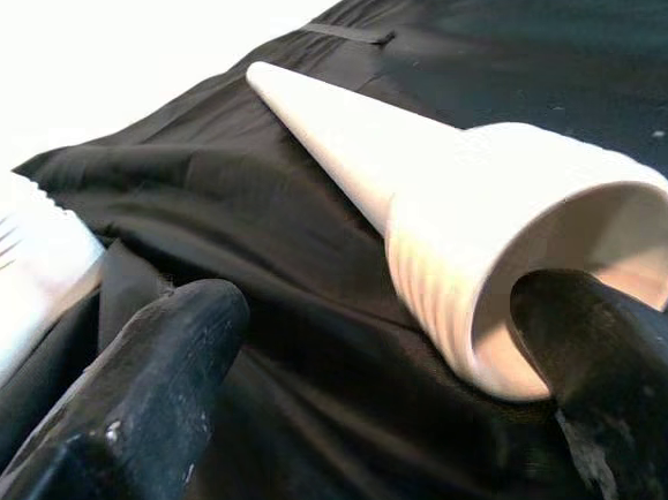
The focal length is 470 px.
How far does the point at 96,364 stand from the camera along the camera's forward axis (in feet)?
0.220

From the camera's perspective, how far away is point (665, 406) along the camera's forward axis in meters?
0.060

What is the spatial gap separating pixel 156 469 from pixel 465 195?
0.068 metres

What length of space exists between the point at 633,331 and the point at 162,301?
0.243ft

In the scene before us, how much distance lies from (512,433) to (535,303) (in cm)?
3.2

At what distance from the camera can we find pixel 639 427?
64 millimetres

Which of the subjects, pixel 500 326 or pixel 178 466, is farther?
pixel 500 326

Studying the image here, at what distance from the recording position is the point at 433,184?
0.330 ft

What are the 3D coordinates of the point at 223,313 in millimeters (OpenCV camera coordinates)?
(-20, 12, 86)

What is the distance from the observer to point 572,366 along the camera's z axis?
0.079 meters

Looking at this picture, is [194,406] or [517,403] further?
[517,403]

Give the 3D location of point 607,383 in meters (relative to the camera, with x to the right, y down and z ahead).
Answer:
(0.041, 0.020, 0.069)

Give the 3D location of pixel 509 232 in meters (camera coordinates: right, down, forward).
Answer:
(0.029, -0.003, 0.077)

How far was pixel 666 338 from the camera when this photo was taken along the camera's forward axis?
66 mm

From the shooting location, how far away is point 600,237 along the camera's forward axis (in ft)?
0.328

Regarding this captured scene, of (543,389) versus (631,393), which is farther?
(543,389)

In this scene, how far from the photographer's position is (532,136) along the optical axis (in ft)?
0.309

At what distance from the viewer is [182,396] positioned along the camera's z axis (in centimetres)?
6.9

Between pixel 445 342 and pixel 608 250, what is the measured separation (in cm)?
4.6

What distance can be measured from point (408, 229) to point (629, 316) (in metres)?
0.042

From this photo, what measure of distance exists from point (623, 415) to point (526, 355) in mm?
33
